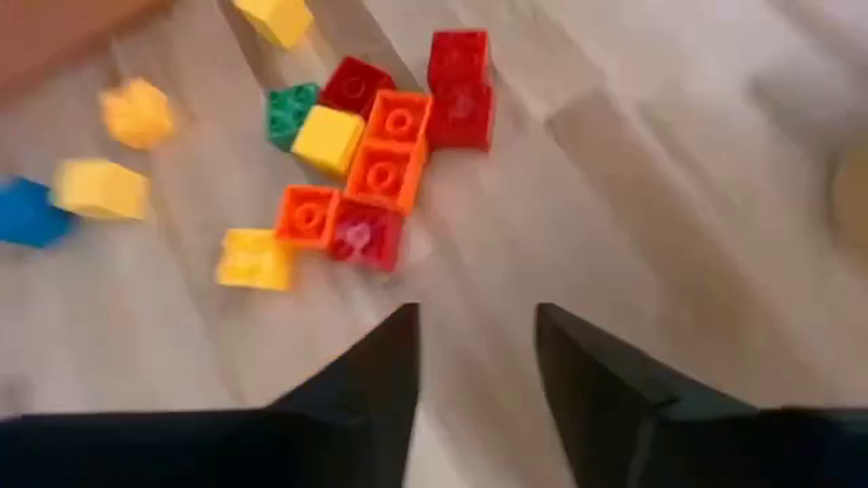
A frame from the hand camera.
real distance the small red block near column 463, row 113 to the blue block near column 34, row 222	27.8 centimetres
